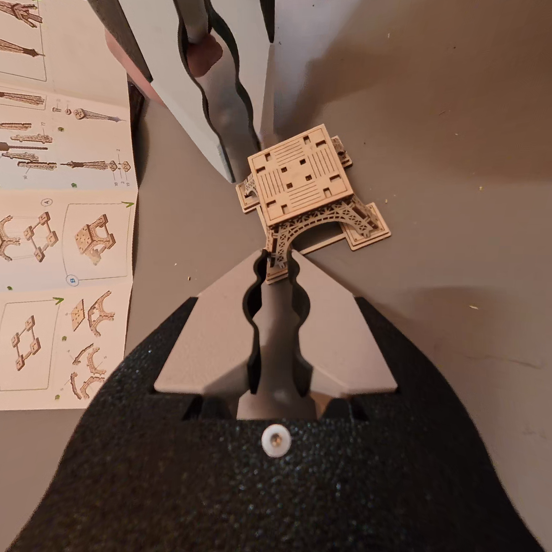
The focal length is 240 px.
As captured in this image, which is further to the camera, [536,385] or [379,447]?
[536,385]

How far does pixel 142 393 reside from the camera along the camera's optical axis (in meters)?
0.063

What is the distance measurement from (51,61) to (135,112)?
6.3 centimetres

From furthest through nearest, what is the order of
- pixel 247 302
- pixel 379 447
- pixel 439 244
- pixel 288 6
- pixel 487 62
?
pixel 288 6
pixel 487 62
pixel 439 244
pixel 247 302
pixel 379 447

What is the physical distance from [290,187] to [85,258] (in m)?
0.175

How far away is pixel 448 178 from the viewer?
0.148m

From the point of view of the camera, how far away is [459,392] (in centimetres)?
11.8

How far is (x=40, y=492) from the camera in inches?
6.48

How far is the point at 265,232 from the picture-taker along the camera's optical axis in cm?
16.9

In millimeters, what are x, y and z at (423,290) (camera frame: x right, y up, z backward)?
(85, -8, -135)

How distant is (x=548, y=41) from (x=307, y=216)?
0.198m

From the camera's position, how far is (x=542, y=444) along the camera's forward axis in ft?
0.346

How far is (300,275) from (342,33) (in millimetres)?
228

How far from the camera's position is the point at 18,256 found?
19.2 cm

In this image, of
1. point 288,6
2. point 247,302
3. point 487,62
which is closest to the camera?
point 247,302

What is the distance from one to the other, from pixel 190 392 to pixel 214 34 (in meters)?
0.335

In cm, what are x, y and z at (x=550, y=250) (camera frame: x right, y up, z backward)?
(14.5, 1.3, -12.3)

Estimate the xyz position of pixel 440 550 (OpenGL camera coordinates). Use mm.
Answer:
(26, -43, -37)

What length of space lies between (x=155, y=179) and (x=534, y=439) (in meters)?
0.298

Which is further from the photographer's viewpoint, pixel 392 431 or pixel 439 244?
pixel 439 244

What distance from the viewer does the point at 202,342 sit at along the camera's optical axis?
0.077 metres

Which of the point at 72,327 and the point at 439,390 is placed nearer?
the point at 439,390

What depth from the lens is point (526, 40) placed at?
0.157 metres
